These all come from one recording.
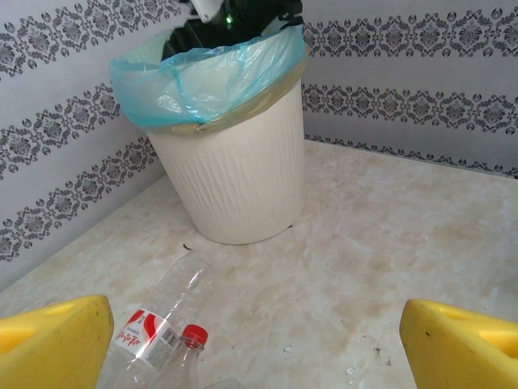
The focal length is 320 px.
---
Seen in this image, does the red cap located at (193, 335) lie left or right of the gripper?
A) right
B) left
B)
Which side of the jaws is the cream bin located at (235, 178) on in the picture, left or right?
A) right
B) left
B)
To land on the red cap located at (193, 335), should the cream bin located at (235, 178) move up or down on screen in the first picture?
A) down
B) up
A)
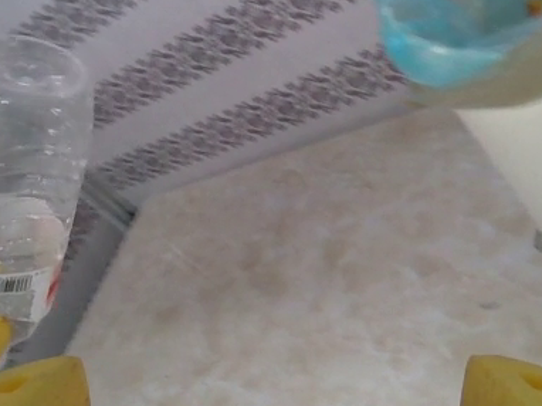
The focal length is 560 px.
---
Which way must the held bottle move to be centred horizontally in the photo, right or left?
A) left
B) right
B)
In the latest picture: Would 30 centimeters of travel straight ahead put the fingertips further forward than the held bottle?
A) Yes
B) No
A)
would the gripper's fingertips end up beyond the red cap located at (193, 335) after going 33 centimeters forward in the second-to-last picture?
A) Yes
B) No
A)
